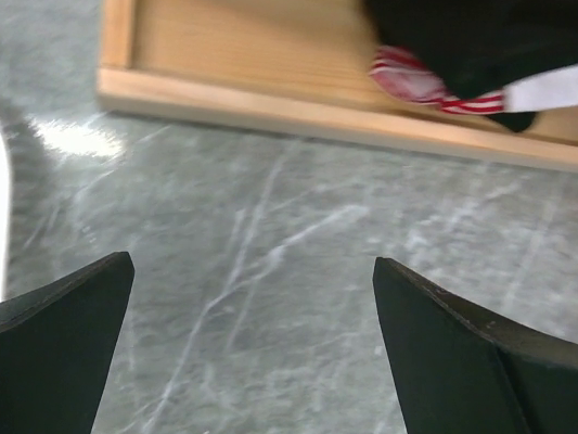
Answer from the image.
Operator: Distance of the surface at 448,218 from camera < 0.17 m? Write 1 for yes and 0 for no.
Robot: 0
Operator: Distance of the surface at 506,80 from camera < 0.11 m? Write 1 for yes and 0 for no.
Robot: 0
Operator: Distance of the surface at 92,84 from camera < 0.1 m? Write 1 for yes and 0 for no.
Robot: 0
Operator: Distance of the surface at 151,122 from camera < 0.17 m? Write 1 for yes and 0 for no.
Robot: 0
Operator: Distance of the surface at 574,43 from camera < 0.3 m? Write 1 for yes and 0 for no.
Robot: 1
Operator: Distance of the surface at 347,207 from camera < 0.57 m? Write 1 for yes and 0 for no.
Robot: 1
